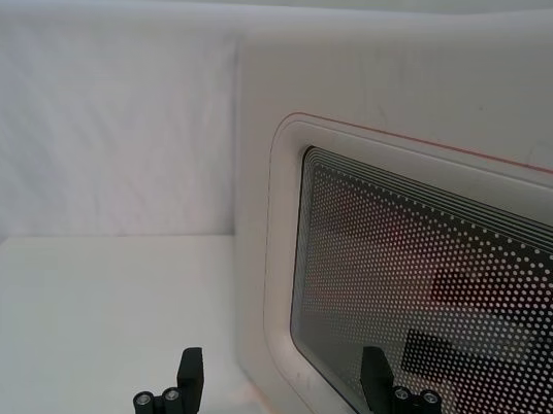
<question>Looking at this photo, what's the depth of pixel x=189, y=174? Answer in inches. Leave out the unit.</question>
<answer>21.6</answer>
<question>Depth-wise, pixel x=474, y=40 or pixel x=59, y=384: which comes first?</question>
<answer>pixel x=474, y=40</answer>
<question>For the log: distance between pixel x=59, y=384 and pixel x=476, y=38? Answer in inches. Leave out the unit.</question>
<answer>13.8</answer>
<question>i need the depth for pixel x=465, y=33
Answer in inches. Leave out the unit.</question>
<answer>5.0</answer>
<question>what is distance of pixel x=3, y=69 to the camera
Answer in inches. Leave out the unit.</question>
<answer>18.3</answer>
